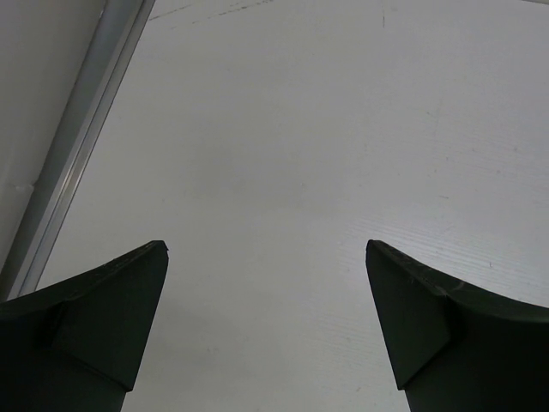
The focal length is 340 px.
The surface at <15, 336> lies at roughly 0.066 metres from the camera.
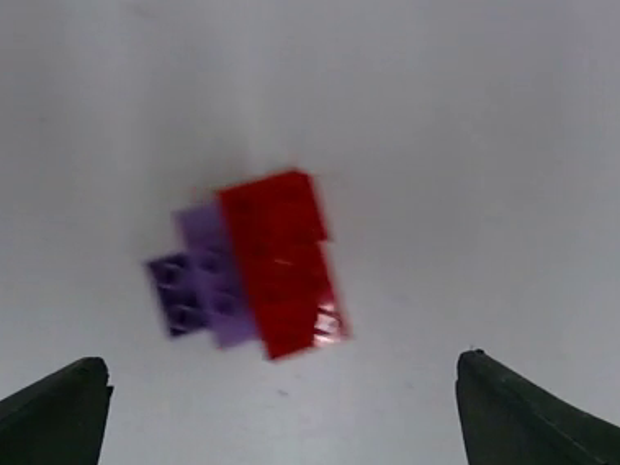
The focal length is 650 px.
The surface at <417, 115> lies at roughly 0.313 metres from the camera.
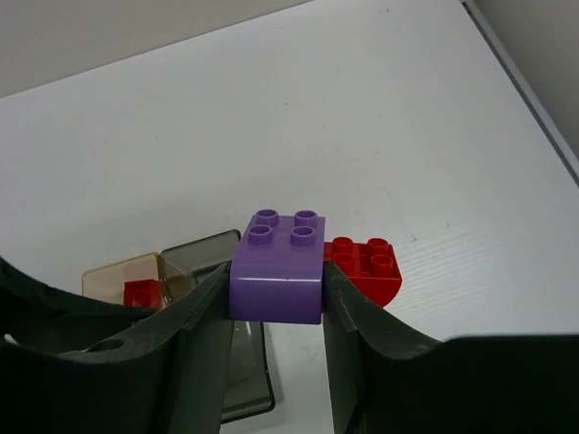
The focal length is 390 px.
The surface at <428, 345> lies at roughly 0.070 metres from the camera.
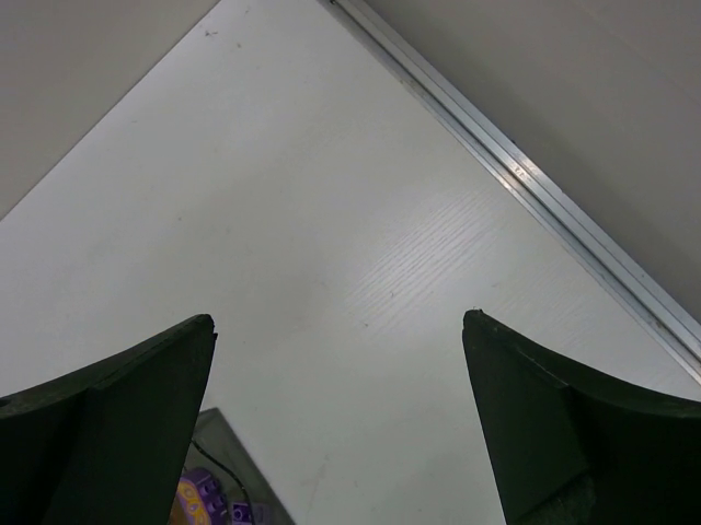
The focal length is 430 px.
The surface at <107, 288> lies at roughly 0.475 metres from the camera.
